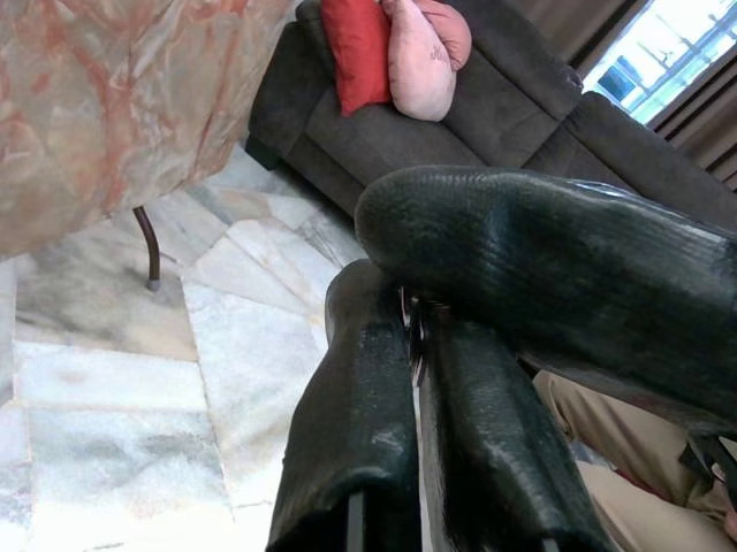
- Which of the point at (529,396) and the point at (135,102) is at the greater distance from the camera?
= point at (135,102)
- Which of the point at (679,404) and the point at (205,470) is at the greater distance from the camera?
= point at (205,470)
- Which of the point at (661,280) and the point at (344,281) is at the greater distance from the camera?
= point at (344,281)
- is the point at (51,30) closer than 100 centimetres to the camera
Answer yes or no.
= Yes
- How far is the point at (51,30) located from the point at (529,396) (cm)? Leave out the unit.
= 61
